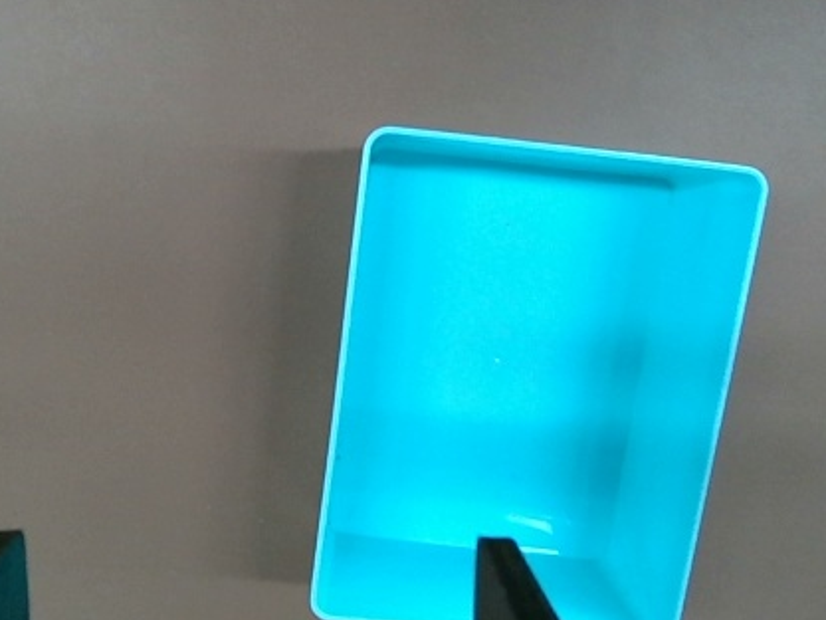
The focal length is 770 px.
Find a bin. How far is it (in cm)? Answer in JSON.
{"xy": [561, 157], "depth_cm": 48.2}
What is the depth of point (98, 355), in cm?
58.1
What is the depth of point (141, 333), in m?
0.578
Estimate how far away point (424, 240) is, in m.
0.563
